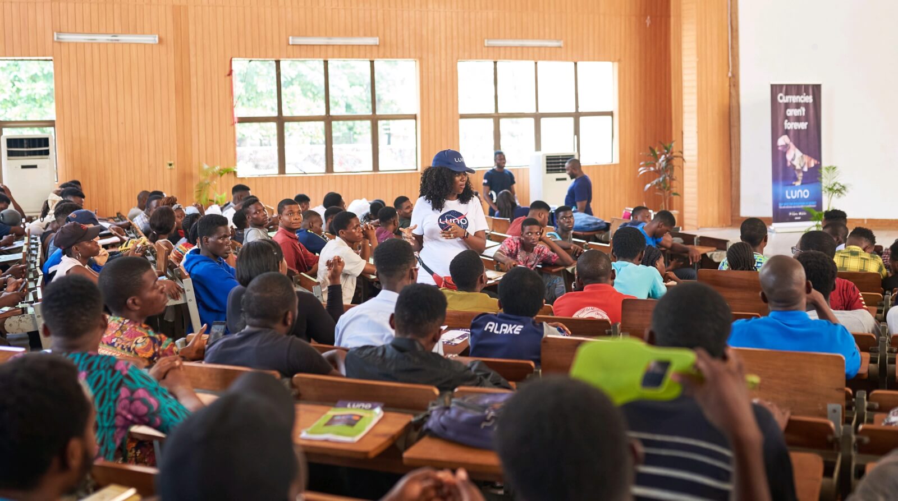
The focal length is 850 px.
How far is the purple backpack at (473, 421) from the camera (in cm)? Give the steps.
Edge pixels: (423, 428), (512, 394)
Real size ≈ 27.6 cm
Size in pixels = sqrt((512 - 423)^2 + (428 - 394)^2) = 95 px
Depth = focal length * real size / size in pixels = 850 * 27.6 / 95 = 246.9 cm
